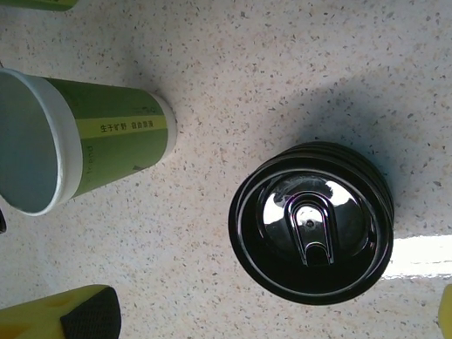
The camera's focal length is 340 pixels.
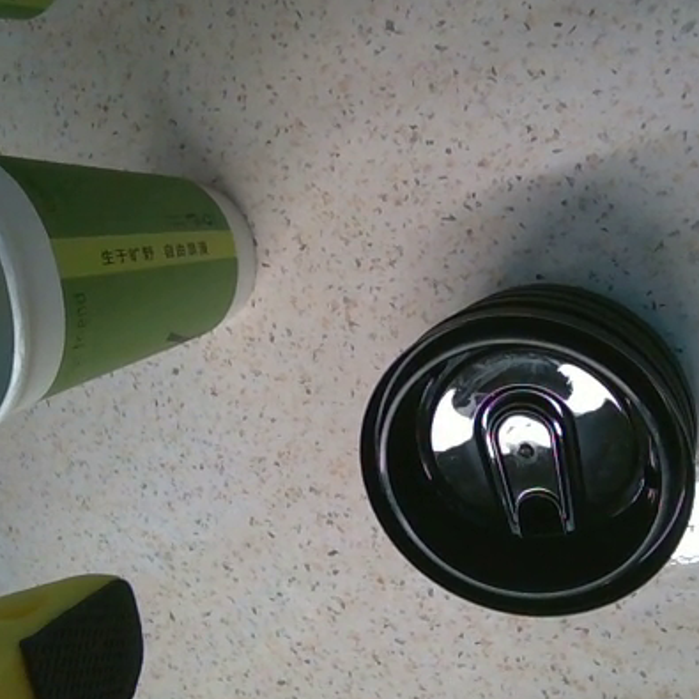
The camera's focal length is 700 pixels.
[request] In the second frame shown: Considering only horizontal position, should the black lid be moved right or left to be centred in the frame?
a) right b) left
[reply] b
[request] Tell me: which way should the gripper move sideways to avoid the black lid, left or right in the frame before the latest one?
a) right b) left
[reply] b
